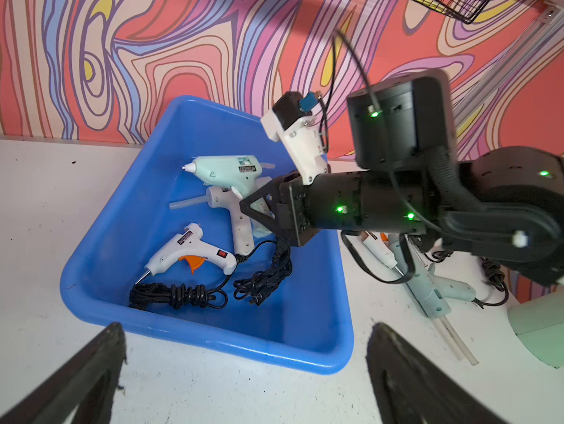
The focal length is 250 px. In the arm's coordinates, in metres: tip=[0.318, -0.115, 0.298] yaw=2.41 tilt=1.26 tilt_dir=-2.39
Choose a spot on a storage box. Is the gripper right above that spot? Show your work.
Storage box: pixel (295, 332)
Where the gripper would land: (181, 419)
Gap right in the picture ~ 0.139 m
Gap up in the picture ~ 0.089 m
Picture right, in the arm's axes = (cos(yaw), sin(yaw)) = (cos(2.41), sin(2.41)) = (-0.744, 0.668)
Picture up, in the arm's axes = (-sin(yaw), cos(yaw)) = (-0.668, -0.744)
Move = gap right * picture right + gap up * picture up = 0.139 * (-0.744, 0.668) + 0.089 * (-0.668, -0.744) = (-0.163, 0.027) m
Target = tip + move = (0.318, -0.115) + (-0.163, 0.027) = (0.155, -0.088) m
Distance to move = sqrt((-0.163)**2 + 0.027**2) = 0.165 m
Lined up (within 0.02 m)? 0.165 >= 0.02, so no
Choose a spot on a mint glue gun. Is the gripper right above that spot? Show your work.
Mint glue gun: pixel (232, 172)
Where the gripper would land: (181, 419)
Gap right in the picture ~ 0.016 m
Gap up in the picture ~ 0.235 m
Picture right, in the arm's axes = (cos(yaw), sin(yaw)) = (cos(2.41), sin(2.41)) = (-0.744, 0.668)
Picture up, in the arm's axes = (-sin(yaw), cos(yaw)) = (-0.668, -0.744)
Move = gap right * picture right + gap up * picture up = 0.016 * (-0.744, 0.668) + 0.235 * (-0.668, -0.744) = (-0.169, -0.164) m
Target = tip + move = (0.318, -0.115) + (-0.169, -0.164) = (0.149, -0.279) m
Distance to move = sqrt((-0.169)**2 + (-0.164)**2) = 0.235 m
Lined up (within 0.02 m)? 0.235 >= 0.02, so no
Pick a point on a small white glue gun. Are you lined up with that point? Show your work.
Small white glue gun: pixel (185, 247)
Where the gripper would land: (181, 419)
Gap right in the picture ~ -0.031 m
Gap up in the picture ~ 0.191 m
Picture right, in the arm's axes = (cos(yaw), sin(yaw)) = (cos(2.41), sin(2.41)) = (-0.744, 0.668)
Picture up, in the arm's axes = (-sin(yaw), cos(yaw)) = (-0.668, -0.744)
Move = gap right * picture right + gap up * picture up = -0.031 * (-0.744, 0.668) + 0.191 * (-0.668, -0.744) = (-0.105, -0.163) m
Target = tip + move = (0.318, -0.115) + (-0.105, -0.163) = (0.213, -0.278) m
Distance to move = sqrt((-0.105)**2 + (-0.163)**2) = 0.194 m
Lined up (within 0.02 m)? 0.194 >= 0.02, so no
